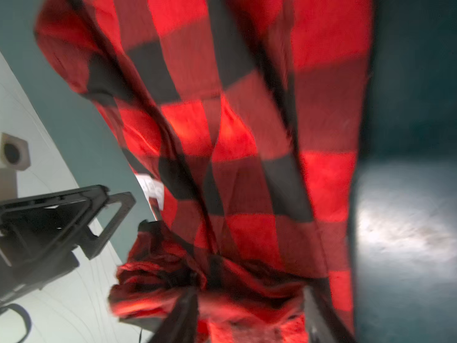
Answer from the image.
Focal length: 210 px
tool tip to the cloth seen at (225, 89) along axis: 69 mm
the cloth seen at (225, 89) lateral offset from jaws: left by 9 mm
